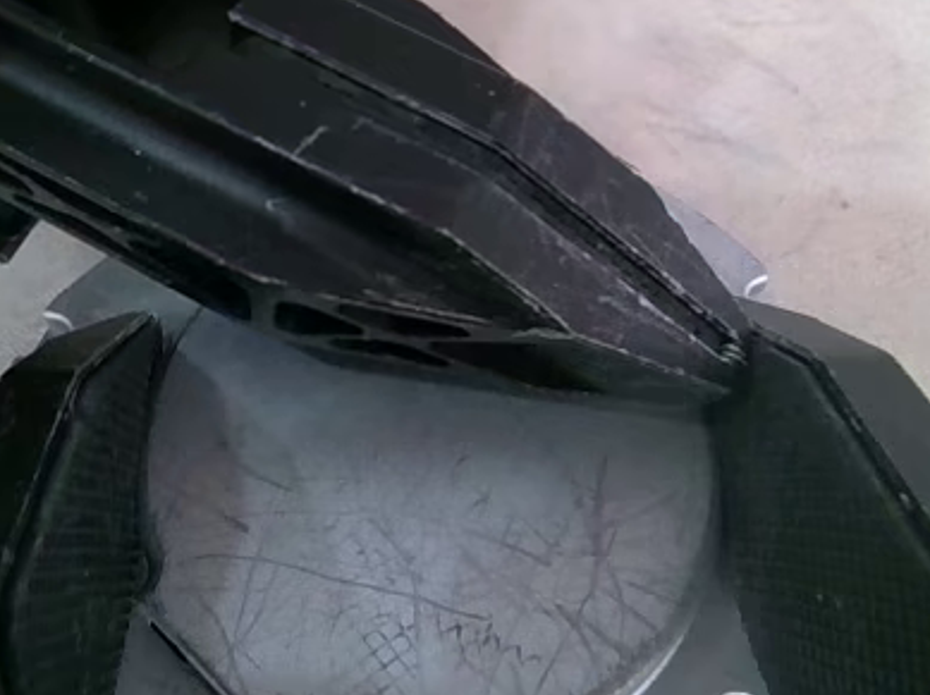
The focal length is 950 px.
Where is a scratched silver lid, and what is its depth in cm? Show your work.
Location: (431, 583)
Edge pixels: (151, 515), (686, 631)
Size in pixels = sqrt((686 - 151)^2 + (631 - 515)^2) = 547 px
Actual size ≈ 5.1 cm
Depth = focal length * actual size / size in pixels = 950 * 5.1 / 547 = 8.9 cm
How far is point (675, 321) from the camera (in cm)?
8.7
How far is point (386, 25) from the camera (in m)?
0.08
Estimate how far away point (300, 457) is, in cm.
9.3
